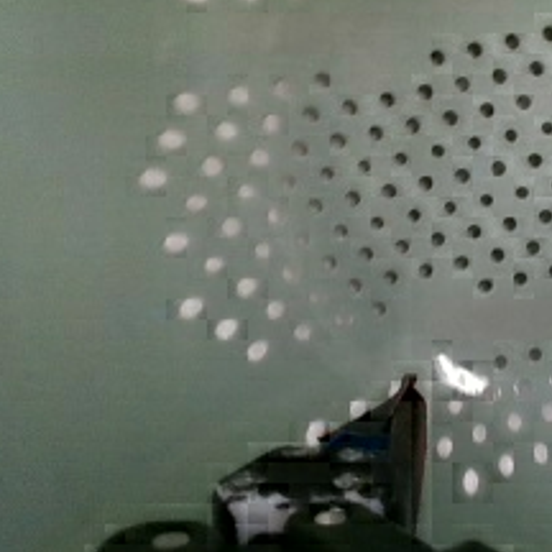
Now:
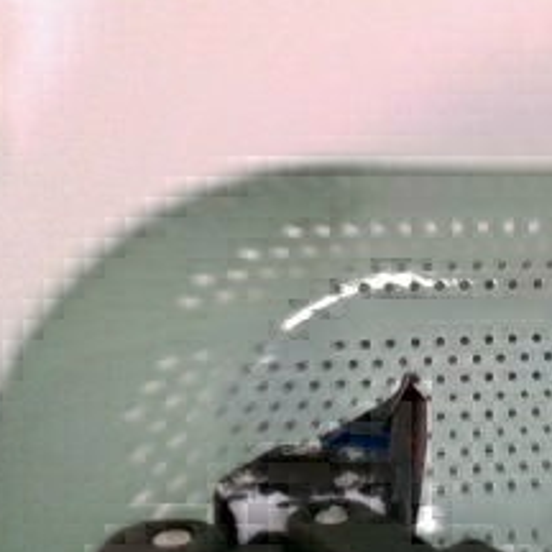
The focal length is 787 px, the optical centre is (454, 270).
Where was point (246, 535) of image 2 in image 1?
on the gripper
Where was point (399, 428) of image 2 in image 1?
on the gripper
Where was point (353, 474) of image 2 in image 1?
on the gripper
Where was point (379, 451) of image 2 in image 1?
on the gripper
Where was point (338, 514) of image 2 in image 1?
on the gripper
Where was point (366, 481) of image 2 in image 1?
on the gripper
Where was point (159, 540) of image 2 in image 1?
on the gripper
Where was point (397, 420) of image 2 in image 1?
on the gripper
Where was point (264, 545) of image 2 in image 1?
on the gripper
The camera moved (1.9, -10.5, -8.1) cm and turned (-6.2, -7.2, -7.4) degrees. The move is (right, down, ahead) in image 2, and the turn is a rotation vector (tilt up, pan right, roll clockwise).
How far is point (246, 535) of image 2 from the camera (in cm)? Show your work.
In image 1: it moves with the camera, so can't triangulate
Estimated depth ≈ 10.4 cm
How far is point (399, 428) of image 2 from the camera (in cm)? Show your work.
In image 1: it moves with the camera, so can't triangulate
Estimated depth ≈ 13.4 cm
